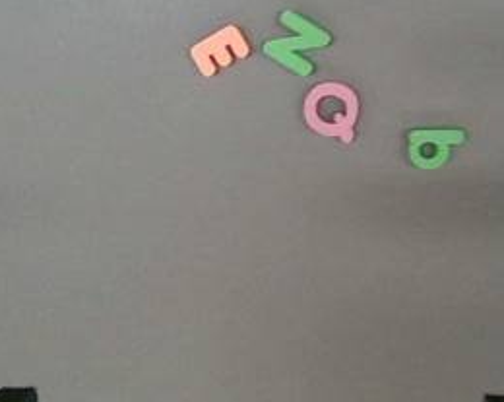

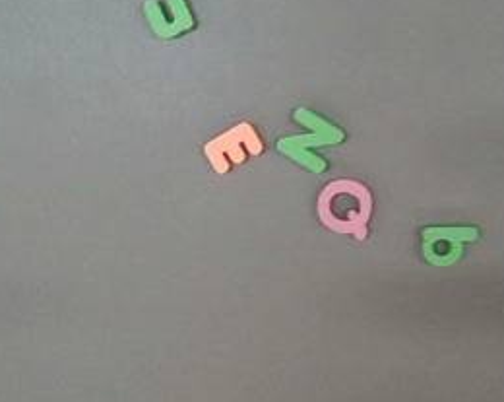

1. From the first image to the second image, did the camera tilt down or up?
Up.
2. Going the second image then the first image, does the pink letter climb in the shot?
Yes.
